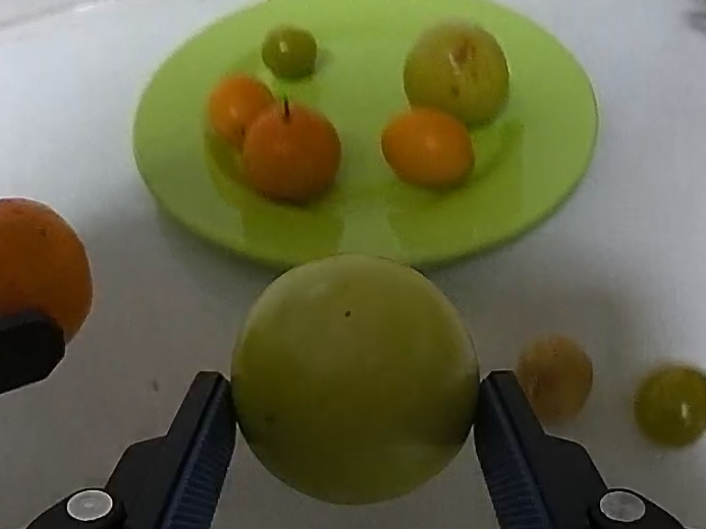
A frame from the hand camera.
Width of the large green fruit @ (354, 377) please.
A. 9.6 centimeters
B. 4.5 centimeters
B
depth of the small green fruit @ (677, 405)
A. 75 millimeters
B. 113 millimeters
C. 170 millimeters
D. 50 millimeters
C
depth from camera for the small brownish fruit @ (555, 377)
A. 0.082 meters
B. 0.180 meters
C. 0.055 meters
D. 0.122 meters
B
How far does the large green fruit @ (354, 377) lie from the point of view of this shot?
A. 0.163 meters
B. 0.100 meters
B
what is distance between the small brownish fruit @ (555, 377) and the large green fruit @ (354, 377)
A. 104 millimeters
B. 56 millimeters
A
